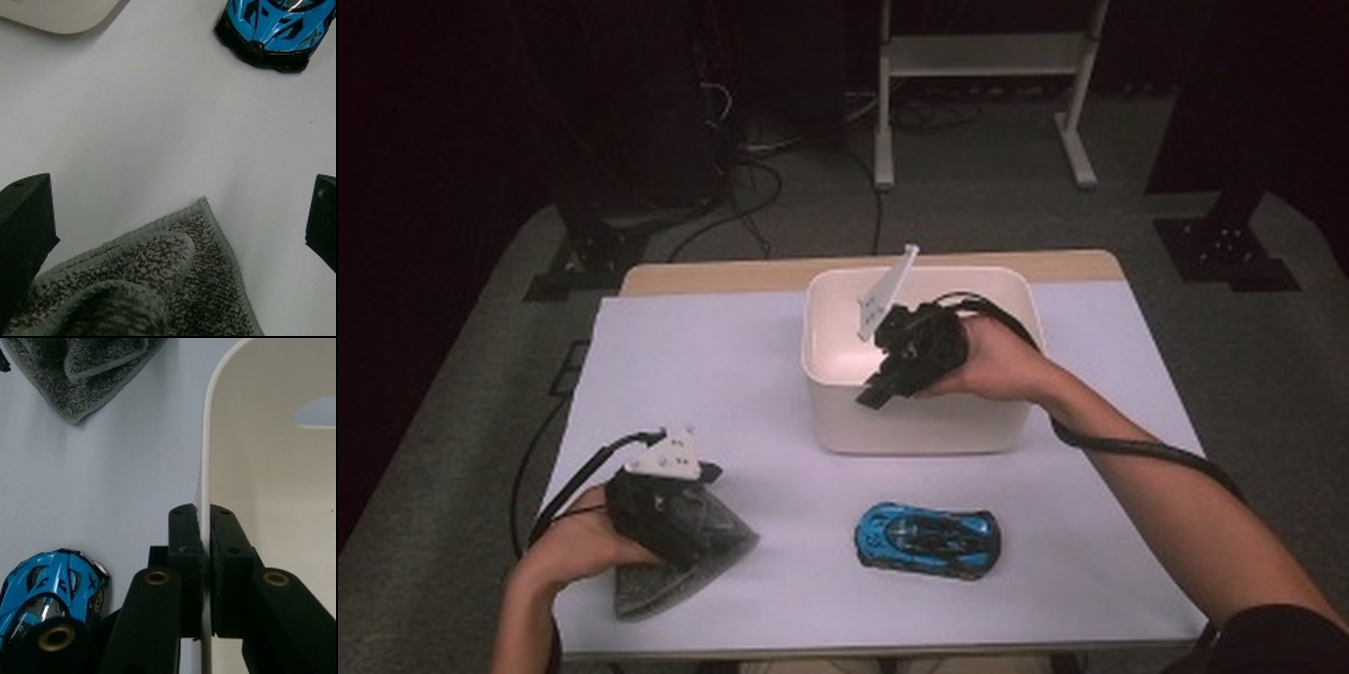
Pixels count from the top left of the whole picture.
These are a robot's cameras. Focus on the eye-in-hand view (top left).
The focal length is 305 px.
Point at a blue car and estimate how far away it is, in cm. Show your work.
Pixel: (278, 27)
Opposite edges: (218, 36), (323, 36)
Size in pixels = 323 − 218 = 105 px
True size ≈ 6.6 cm
Distance from the camera = focal length × true size ÷ size in pixels = 305 × 6.6 ÷ 105 = 19.2 cm
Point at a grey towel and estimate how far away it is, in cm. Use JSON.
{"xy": [165, 279], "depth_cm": 10.4}
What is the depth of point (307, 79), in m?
0.202
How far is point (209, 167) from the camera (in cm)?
17.2
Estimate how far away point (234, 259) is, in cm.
14.6
